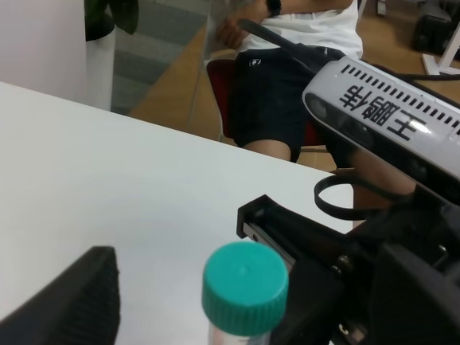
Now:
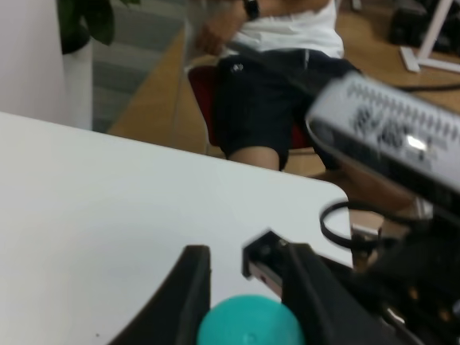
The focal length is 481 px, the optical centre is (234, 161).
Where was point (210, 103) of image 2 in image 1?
[227, 96]
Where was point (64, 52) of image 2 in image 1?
[87, 39]
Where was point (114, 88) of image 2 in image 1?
[134, 78]
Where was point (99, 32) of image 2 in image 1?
[122, 21]
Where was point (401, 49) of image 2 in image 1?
[423, 56]
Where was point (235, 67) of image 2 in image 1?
[254, 61]
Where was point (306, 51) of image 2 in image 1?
[325, 49]
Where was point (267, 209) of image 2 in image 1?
[273, 194]
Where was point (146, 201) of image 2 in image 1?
[157, 179]
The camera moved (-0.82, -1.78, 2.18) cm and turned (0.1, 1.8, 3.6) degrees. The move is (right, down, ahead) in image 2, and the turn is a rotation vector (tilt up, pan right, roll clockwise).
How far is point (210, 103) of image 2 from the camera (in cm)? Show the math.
Match in image 1: (227, 96)
Lens distortion: small
Without the rotation = (227, 96) rotated by (-0.1, -1.8, -3.6) degrees = (208, 98)
Disparity in y = 98 - 103 = -5 px, too small to triangulate
Depth ~ 131.6 cm
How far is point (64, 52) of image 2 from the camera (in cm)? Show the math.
Match in image 1: (87, 39)
Lens distortion: small
Without the rotation = (87, 39) rotated by (-0.1, -1.8, -3.6) degrees = (63, 49)
Disparity in y = 49 - 52 = -3 px, too small to triangulate
Depth ~ 138.9 cm
